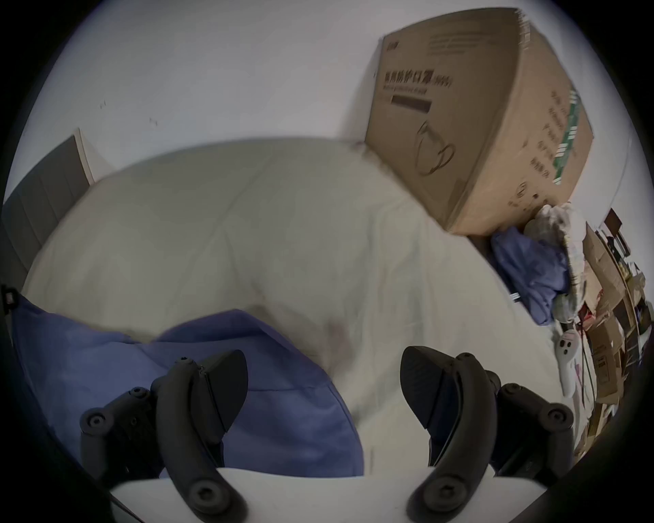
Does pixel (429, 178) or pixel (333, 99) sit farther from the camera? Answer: pixel (333, 99)
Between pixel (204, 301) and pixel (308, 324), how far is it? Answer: about 11.1 centimeters
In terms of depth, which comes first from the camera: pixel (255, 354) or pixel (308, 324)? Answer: pixel (255, 354)
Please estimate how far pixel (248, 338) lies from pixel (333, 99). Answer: about 81.9 centimeters
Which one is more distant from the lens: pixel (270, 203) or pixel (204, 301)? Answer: pixel (270, 203)
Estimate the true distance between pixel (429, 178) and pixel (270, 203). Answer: about 32.7 centimeters
